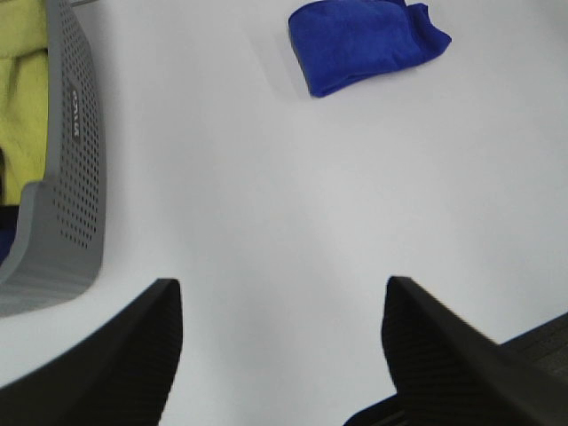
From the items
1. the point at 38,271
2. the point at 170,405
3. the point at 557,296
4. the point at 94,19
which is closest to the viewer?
the point at 38,271

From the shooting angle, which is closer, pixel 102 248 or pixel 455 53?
pixel 102 248

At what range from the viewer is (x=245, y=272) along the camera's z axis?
1.576 feet

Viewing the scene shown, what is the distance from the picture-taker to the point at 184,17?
575 mm

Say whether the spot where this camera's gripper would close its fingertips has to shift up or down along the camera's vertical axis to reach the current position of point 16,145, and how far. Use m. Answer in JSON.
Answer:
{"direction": "up", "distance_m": 0.076}

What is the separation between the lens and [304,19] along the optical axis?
0.53 m

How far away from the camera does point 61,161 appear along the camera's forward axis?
362mm

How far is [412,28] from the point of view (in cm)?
55.8

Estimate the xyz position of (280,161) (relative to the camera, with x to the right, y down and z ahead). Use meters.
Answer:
(-0.003, -0.038, 0.523)

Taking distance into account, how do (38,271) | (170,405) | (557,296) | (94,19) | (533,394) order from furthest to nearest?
(94,19) > (557,296) > (170,405) > (38,271) > (533,394)

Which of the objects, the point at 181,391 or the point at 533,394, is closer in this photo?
the point at 533,394

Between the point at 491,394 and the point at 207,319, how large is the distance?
0.42m

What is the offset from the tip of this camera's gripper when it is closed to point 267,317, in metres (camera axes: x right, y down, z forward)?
(-0.016, 0.100, 0.347)

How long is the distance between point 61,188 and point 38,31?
162 mm

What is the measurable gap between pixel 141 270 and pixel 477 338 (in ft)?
1.42

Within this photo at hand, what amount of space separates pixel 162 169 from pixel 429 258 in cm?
32.4

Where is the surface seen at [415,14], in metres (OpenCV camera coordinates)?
(0.170, -0.228, 0.563)

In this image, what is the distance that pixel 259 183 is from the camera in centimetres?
51.4

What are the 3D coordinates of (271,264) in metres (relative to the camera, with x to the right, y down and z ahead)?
(-0.013, 0.078, 0.486)

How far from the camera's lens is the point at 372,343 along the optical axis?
18.41 inches

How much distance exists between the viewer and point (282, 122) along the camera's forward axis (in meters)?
0.54

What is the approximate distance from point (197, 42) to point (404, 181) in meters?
0.32

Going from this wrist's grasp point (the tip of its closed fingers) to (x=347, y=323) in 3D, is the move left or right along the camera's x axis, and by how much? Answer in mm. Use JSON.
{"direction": "right", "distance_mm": 70}

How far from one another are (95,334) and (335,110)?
492mm

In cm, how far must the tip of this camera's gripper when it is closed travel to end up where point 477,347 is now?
5.3

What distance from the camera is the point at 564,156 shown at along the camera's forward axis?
0.56 metres

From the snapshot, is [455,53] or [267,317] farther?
[455,53]
